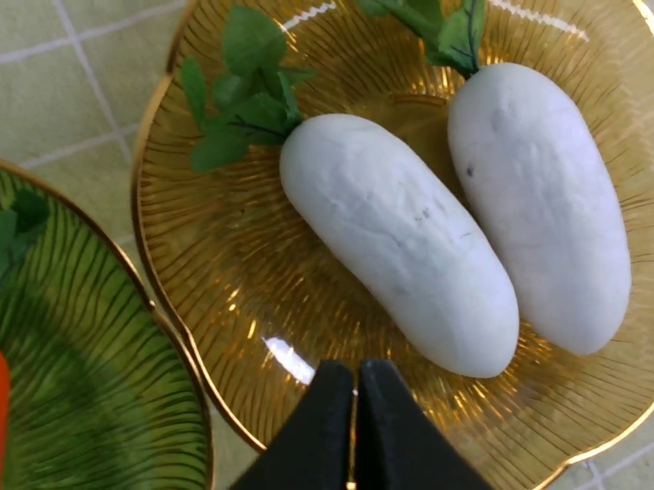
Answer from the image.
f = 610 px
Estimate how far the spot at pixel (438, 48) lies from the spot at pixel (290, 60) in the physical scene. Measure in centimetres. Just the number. 5.9
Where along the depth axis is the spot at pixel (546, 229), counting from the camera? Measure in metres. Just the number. 0.244
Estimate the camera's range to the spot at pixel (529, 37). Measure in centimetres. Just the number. 28.8
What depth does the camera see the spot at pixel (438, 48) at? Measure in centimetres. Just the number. 24.6
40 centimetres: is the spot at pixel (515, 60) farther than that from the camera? nope
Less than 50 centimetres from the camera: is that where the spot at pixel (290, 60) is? yep
